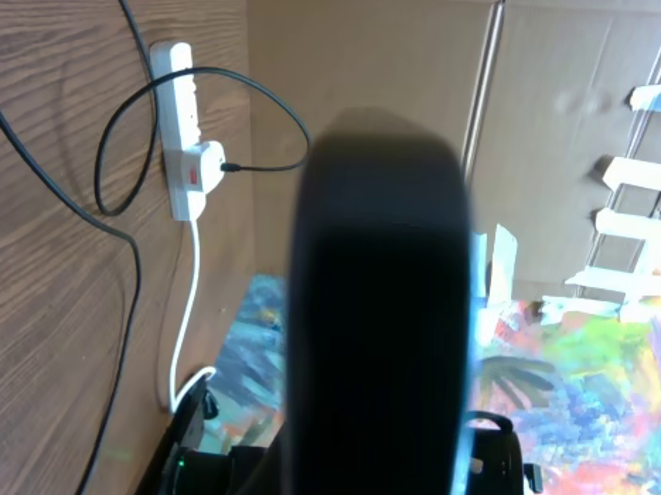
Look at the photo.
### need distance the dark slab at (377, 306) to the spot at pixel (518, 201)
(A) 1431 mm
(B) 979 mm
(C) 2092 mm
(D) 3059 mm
B

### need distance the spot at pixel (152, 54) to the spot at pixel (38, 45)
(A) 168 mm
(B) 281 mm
A

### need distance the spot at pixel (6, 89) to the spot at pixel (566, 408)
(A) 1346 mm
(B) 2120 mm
A

